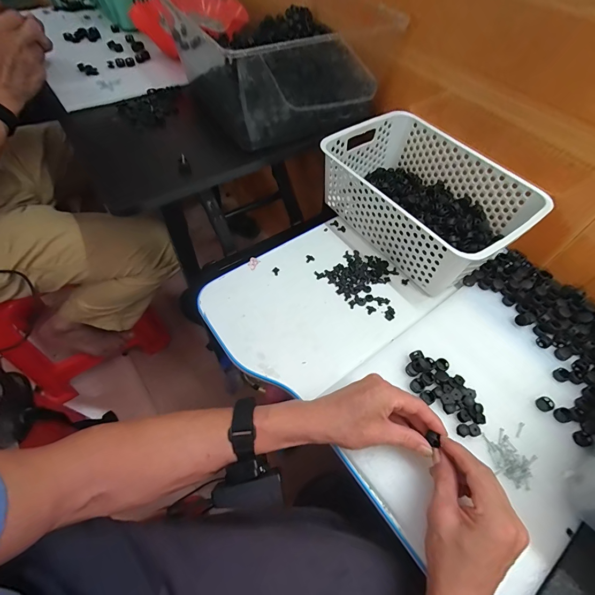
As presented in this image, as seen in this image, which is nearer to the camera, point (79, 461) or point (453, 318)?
point (79, 461)

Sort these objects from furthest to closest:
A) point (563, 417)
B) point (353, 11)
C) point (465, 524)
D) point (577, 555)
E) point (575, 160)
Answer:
point (353, 11)
point (575, 160)
point (563, 417)
point (577, 555)
point (465, 524)

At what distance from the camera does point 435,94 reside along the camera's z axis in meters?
0.603

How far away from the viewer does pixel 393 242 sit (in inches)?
20.04

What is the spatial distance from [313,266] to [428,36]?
16.23 inches

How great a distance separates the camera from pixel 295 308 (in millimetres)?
489

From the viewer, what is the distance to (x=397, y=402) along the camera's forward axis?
336 mm

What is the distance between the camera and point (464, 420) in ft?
1.278

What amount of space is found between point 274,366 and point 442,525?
24.2 centimetres

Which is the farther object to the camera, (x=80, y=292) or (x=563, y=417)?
(x=80, y=292)

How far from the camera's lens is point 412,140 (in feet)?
1.983

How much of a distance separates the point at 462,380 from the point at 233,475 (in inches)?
11.63

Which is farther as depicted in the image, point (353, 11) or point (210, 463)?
point (353, 11)

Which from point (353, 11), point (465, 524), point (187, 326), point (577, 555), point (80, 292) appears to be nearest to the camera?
point (465, 524)

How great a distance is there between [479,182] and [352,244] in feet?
0.755

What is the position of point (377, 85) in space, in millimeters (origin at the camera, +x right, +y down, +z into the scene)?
(141, -372, 576)

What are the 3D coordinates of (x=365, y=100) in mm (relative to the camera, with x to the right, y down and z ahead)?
(123, -354, 590)

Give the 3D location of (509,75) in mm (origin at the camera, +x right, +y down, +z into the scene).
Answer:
(290, -304, 449)

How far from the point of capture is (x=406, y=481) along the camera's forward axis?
0.359 m

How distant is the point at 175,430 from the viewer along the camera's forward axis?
1.084 ft

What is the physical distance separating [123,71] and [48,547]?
2.572ft

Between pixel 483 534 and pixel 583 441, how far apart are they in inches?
8.44

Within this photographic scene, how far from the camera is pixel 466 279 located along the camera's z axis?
0.509 m
